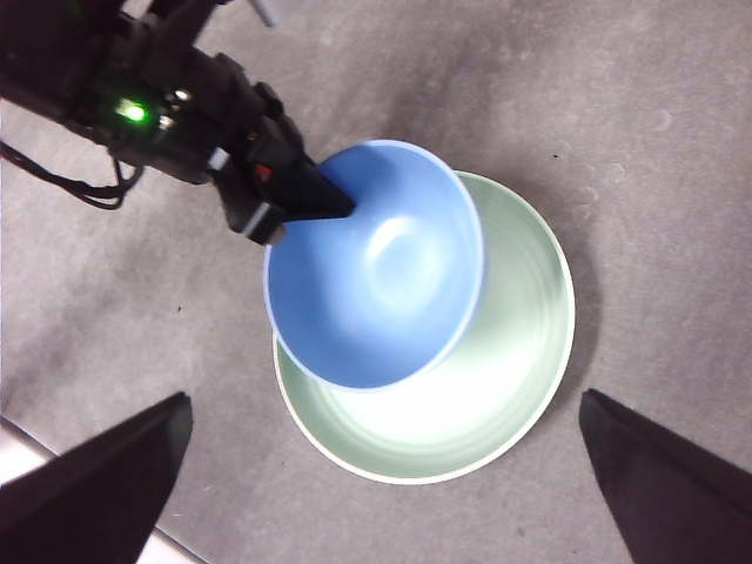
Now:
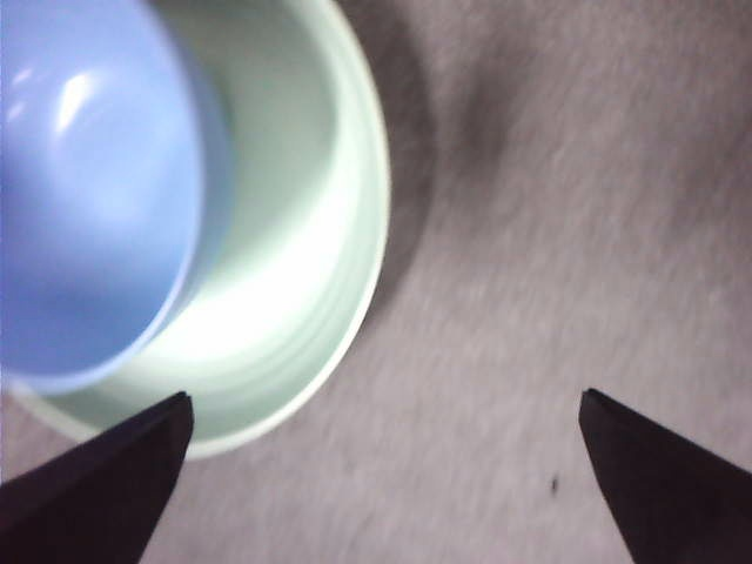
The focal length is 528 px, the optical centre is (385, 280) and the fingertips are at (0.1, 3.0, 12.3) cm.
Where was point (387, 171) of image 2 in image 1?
[573, 319]
